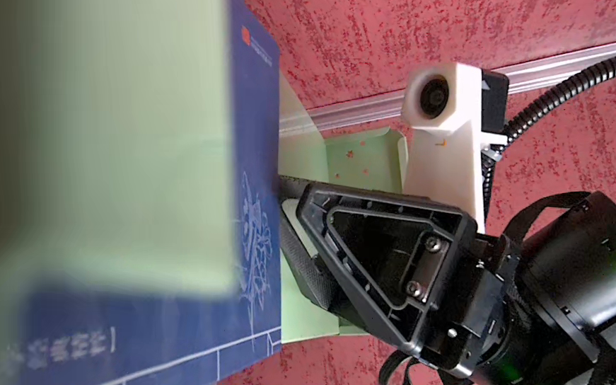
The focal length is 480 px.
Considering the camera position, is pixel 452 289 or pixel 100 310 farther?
pixel 452 289

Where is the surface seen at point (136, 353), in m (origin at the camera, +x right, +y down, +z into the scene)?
(-0.039, 0.034, 0.101)

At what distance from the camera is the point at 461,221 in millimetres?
232

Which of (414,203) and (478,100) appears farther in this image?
(478,100)

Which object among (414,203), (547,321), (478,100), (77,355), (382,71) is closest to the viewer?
(77,355)

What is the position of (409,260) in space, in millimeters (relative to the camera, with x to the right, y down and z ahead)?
(45, 30, 230)

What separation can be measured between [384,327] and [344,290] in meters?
0.023

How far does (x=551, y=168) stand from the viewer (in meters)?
0.833

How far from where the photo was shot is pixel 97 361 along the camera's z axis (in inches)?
3.51

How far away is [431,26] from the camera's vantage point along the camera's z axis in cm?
68.1

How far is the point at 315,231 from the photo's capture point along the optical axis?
20.5 cm

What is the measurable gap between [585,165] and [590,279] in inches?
24.41

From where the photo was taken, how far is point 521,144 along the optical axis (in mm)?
849

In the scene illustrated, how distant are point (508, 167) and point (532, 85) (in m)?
0.128

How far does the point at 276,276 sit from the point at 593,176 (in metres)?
0.762

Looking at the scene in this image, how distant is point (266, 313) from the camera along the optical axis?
0.190 meters

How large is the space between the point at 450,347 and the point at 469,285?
0.092 feet

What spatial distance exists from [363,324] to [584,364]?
5.44 inches

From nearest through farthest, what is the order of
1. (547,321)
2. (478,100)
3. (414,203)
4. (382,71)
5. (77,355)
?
(77,355) < (414,203) < (478,100) < (547,321) < (382,71)

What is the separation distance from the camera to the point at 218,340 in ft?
0.470

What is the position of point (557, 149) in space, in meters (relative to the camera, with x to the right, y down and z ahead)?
(0.390, -0.061, 0.836)

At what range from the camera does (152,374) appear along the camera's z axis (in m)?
0.107

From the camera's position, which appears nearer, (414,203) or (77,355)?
(77,355)
